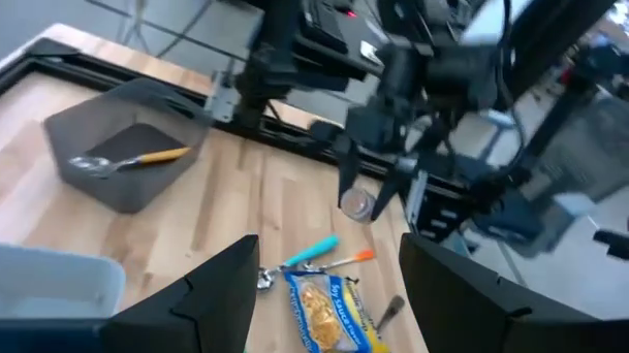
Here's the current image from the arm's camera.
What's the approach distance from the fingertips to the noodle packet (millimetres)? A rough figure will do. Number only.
214
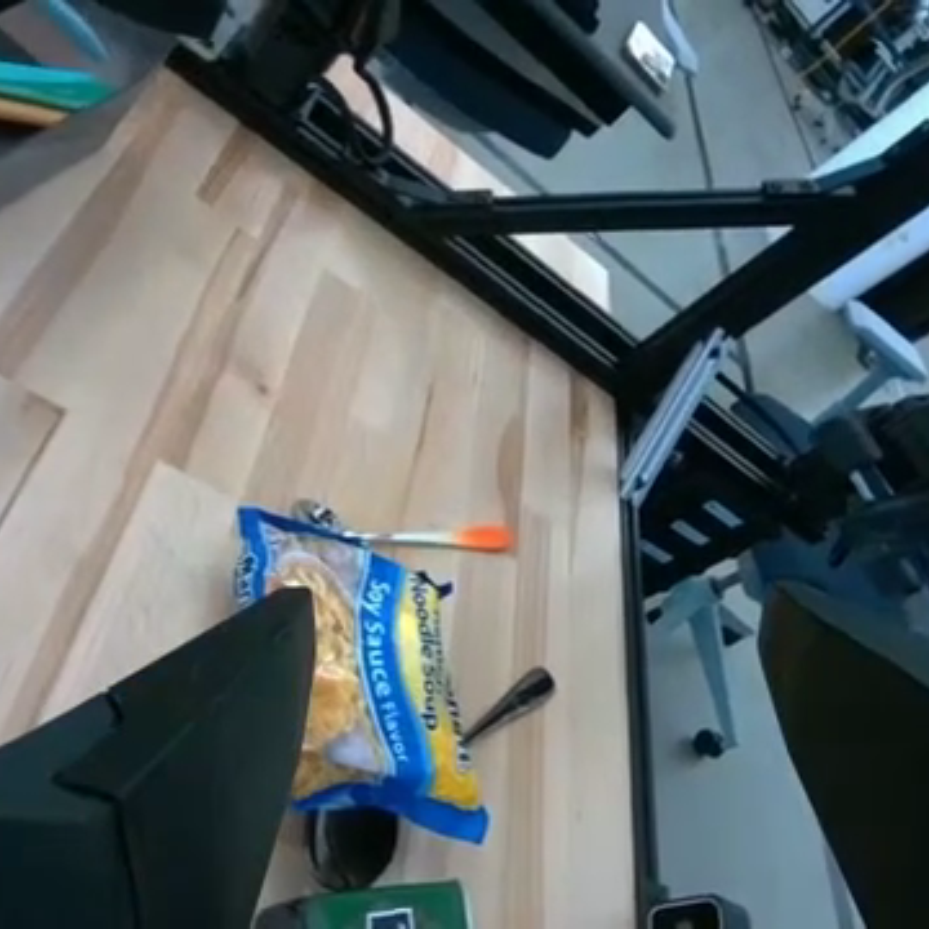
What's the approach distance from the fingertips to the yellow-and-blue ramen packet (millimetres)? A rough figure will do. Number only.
177
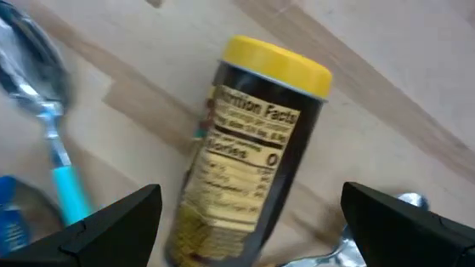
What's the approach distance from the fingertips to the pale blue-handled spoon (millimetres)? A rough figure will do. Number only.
49
